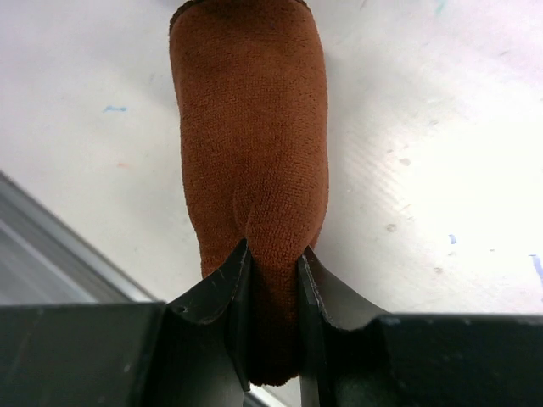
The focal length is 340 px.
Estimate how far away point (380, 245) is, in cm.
17.7
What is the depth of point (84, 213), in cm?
21.8
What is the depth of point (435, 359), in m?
0.031
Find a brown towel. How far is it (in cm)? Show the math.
Position in the image: (248, 58)
Opposite edges: (186, 197), (328, 183)
Apparent size = sqrt((328 - 186)^2 + (197 - 183)^2) = 143 px
Actual size ≈ 5.8 cm
Distance = focal length * actual size / apparent size = 340 * 5.8 / 143 = 13.8 cm
